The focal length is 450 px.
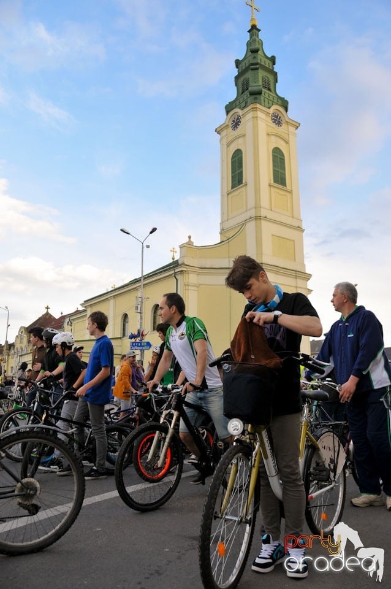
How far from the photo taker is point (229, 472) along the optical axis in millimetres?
2490

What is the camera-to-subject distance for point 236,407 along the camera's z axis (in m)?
2.54

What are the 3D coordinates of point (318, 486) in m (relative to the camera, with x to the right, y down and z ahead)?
(0.92, 1.42, 3.35)

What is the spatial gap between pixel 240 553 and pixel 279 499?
1.44ft

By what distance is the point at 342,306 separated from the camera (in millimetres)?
4703

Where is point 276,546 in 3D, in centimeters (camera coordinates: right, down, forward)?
(50, 156, 279)

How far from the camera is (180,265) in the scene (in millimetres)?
35875

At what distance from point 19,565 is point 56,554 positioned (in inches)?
10.3

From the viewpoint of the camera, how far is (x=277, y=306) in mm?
2922

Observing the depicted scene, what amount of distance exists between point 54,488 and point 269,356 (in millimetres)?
1842

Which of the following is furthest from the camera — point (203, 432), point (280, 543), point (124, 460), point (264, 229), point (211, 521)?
point (264, 229)

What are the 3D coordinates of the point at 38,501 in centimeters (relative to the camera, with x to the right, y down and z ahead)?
(-107, 142, 310)

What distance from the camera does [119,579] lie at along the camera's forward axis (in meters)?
2.60

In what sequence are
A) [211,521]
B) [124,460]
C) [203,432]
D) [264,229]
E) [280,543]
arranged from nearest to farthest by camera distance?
[211,521] < [280,543] < [124,460] < [203,432] < [264,229]

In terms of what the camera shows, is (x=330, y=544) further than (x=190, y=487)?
No

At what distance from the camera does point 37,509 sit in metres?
3.08

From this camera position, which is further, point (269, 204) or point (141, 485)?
point (269, 204)

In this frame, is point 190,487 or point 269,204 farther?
point 269,204

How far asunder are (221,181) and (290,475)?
1536 inches

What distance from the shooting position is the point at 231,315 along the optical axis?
35.6 metres

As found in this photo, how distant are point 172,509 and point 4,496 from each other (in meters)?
1.65

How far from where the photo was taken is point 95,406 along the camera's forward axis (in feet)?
17.7

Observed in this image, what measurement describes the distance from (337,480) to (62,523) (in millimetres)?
2119
